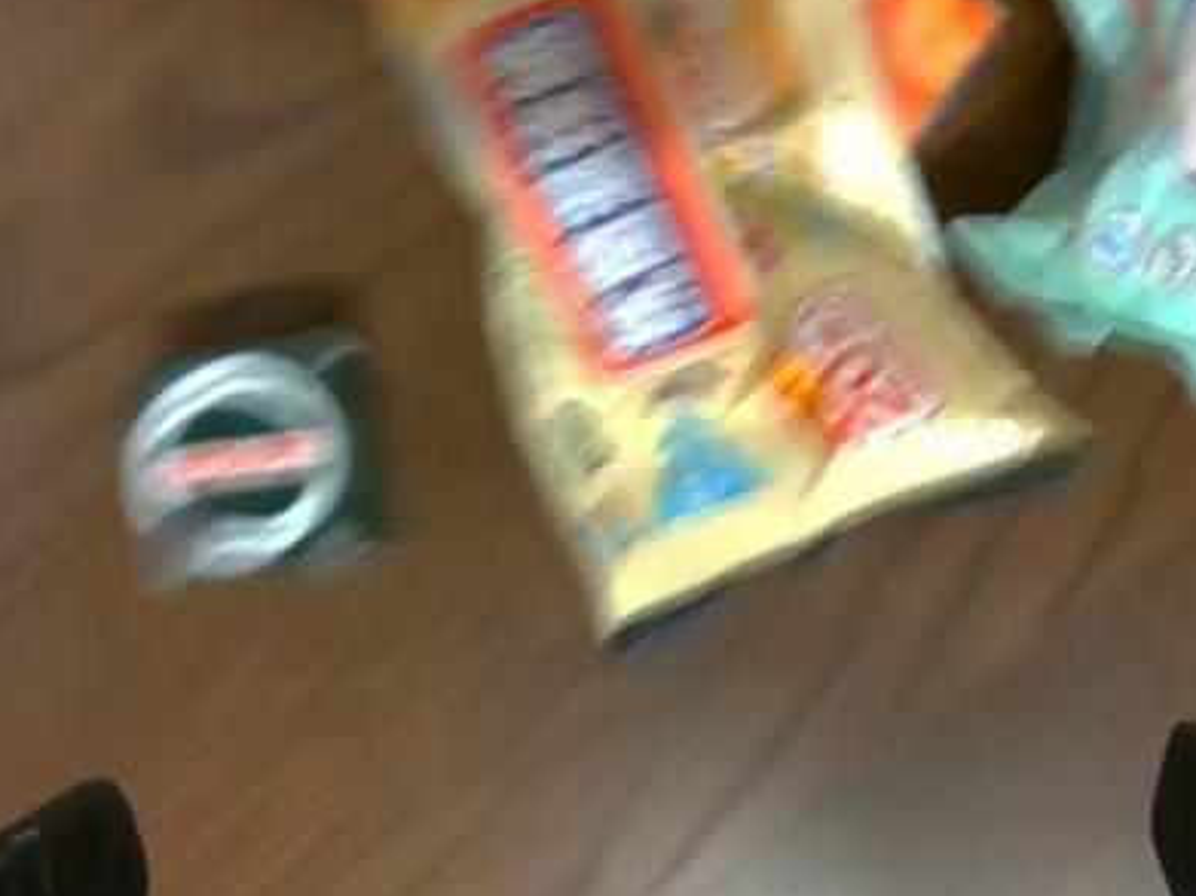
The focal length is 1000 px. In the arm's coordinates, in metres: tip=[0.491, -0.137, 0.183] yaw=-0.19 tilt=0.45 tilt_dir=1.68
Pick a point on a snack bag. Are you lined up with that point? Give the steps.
Snack bag: at (689, 270)
Spot straight below the gripper: (717, 594)
Gap right in the picture ≈ -0.004 m
Gap up in the picture ≈ 0.082 m
Picture right, in the arm's axes = (cos(yaw), sin(yaw)) = (cos(-0.19), sin(-0.19)) = (0.982, -0.189)
Picture up, in the arm's axes = (-sin(yaw), cos(yaw)) = (0.189, 0.982)
Move = gap right × picture right + gap up × picture up = -0.004 × (0.982, -0.189) + 0.082 × (0.189, 0.982) = (0.012, 0.081) m
New position = tip + move = (0.491, -0.137) + (0.012, 0.081) = (0.503, -0.056) m
Distance to move = √(0.012² + 0.081²) = 0.082 m
Lined up (within 0.02 m)? 0.082 ≥ 0.02, so no
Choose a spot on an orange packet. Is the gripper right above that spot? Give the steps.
Orange packet: at (919, 7)
Spot straight below the gripper: (717, 594)
Gap right in the picture ≈ 0.052 m
Gap up in the picture ≈ 0.150 m
Picture right, in the arm's axes = (cos(yaw), sin(yaw)) = (cos(-0.19), sin(-0.19)) = (0.982, -0.189)
Picture up, in the arm's axes = (-sin(yaw), cos(yaw)) = (0.189, 0.982)
Move = gap right × picture right + gap up × picture up = 0.052 × (0.982, -0.189) + 0.150 × (0.189, 0.982) = (0.079, 0.137) m
New position = tip + move = (0.491, -0.137) + (0.079, 0.137) = (0.570, 0.000) m
Distance to move = √(0.079² + 0.137²) = 0.158 m
Lined up (within 0.02 m)? 0.158 ≥ 0.02, so no
